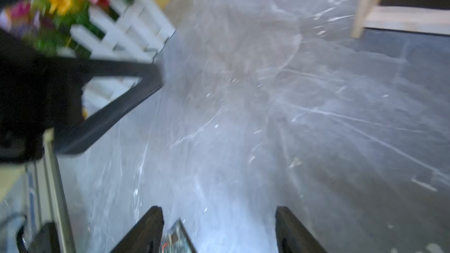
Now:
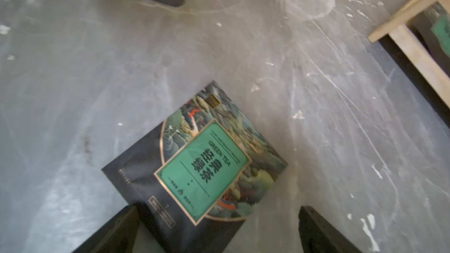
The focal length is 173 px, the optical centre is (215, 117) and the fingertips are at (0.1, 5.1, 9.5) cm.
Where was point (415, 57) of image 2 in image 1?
[411, 26]
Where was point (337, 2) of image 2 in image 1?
[304, 32]
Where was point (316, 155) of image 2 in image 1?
[326, 193]
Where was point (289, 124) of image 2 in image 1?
[289, 174]
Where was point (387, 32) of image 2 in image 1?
[361, 25]
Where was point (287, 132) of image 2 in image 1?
[289, 183]
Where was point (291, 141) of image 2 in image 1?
[295, 190]
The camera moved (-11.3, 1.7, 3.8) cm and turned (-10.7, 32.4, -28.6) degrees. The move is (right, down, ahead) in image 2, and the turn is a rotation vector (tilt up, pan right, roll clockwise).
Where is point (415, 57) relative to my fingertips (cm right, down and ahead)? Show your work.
In image 1: (411, 26)
Lens distortion: small
With the camera's turn undone = (411, 26) rotated by (10.7, -32.4, 28.6) degrees = (290, 80)
Disparity in x = 290 − 415 = -125 px
Pixels from centre = 290 − 215 = 75 px
Depth = (focal length × move right − pixels from centre × move ahead) / disparity = (173 × (-11.3) − 75 × 3.8) / (-125) = (-1954.9 − 285) / (-125) = -2239.9 / (-125) = 17.9 cm
Right of the camera ≈ 20.8 cm
Down from the camera ≈ -5.8 cm
From the fingertips = (right, down, depth) − fingertips = (20.8, -5.8, 17.9) − (0.1, 5.1, 9.5) = (20.7, -10.9, 8.4) cm
Is that point where the fingertips would close? no
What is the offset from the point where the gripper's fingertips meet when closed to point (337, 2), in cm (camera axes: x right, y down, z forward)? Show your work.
In image 1: (304, 32)
Lens distortion: small
With the camera's turn undone = (304, 32) rotated by (10.7, -32.4, 28.6) degrees = (239, 35)
Disparity in x = 239 − 337 = -98 px
Pixels from centre = 239 − 215 = 24 px
Depth = (focal length × move right − pixels from centre × move ahead) / disparity = (173 × (-11.3) − 24 × 3.8) / (-98) = (-1954.9 − 91.2) / (-98) = -2046.1 / (-98) = 20.9 cm
Right of the camera ≈ 14.8 cm
Down from the camera ≈ -13.0 cm
From the fingertips = (right, down, depth) − fingertips = (14.8, -13.0, 20.9) − (0.1, 5.1, 9.5) = (14.7, -18.1, 11.4) cm
Is that point where the fingertips would close? no
